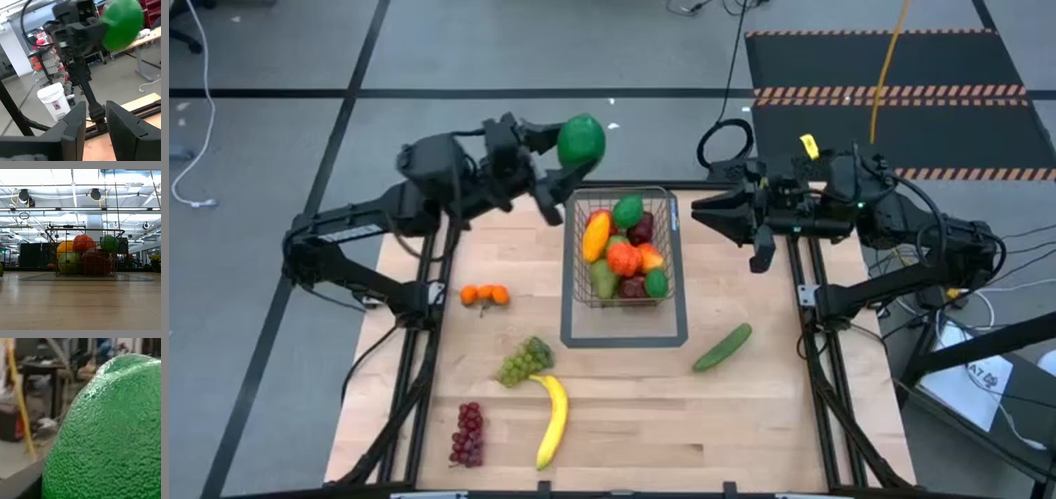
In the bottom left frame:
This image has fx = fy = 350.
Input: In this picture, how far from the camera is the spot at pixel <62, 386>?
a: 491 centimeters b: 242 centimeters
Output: a
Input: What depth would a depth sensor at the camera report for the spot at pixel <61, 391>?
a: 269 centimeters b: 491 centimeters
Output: b
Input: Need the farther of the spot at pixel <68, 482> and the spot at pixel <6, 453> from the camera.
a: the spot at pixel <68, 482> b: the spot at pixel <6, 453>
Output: b
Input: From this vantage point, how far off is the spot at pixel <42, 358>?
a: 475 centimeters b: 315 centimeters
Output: a
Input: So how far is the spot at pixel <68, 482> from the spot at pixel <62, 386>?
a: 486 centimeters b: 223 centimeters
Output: a
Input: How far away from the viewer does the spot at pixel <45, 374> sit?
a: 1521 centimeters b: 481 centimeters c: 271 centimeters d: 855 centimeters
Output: b
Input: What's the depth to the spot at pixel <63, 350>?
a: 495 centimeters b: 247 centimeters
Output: a
